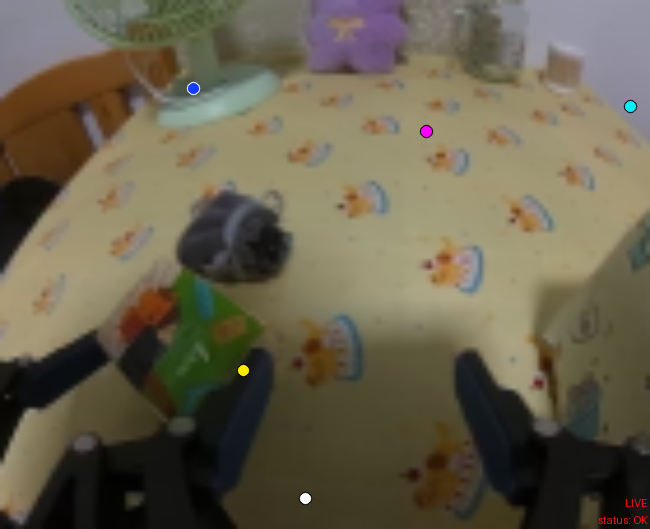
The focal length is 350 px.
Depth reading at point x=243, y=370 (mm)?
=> Roughly 105mm
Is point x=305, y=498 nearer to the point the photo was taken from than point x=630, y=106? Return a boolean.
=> True
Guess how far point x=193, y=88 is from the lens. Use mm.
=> Roughly 393mm
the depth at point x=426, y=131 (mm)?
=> Roughly 299mm
